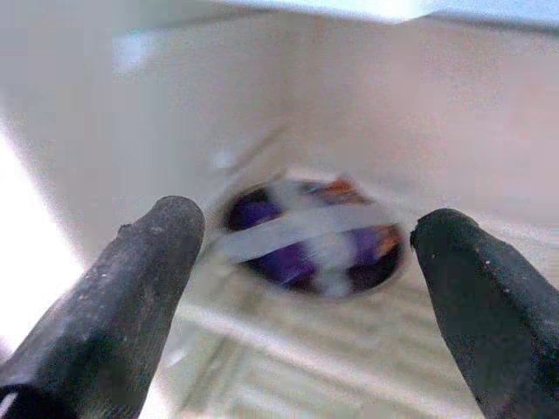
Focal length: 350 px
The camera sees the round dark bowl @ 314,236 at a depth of 0.278 m.
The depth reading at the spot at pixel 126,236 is 0.075 m.
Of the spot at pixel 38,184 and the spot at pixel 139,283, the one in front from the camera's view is the spot at pixel 139,283.
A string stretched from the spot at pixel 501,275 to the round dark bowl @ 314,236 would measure 0.212 m.
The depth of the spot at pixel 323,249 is 0.270 m.
